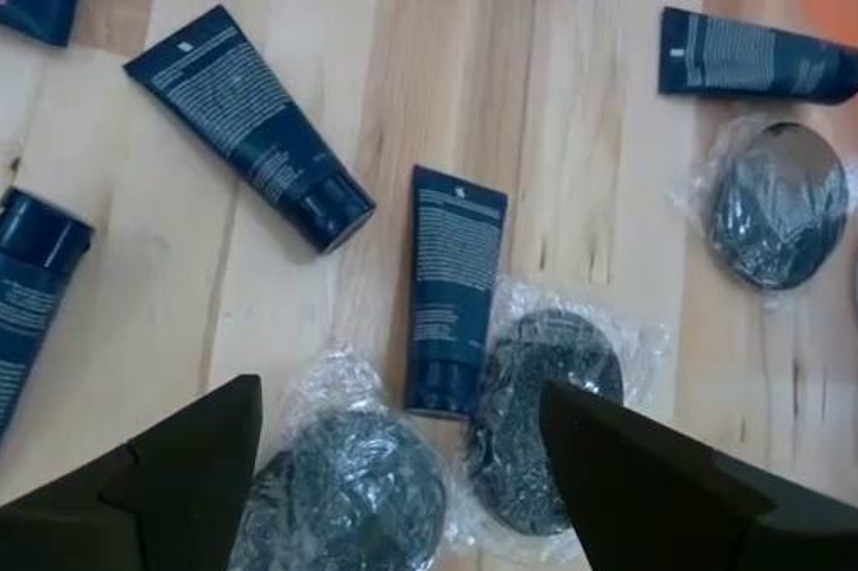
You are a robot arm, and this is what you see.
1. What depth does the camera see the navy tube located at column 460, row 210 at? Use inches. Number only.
9.1
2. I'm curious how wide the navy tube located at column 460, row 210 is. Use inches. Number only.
1.3
